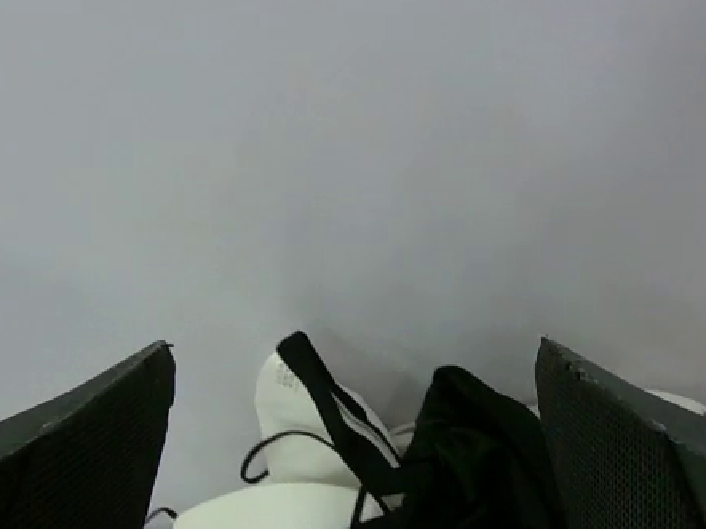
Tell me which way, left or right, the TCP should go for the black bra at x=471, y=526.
right

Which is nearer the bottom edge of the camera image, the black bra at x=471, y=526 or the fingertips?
the black bra at x=471, y=526

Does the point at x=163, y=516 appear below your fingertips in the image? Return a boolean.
true

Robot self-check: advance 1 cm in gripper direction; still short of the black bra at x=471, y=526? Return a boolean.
true

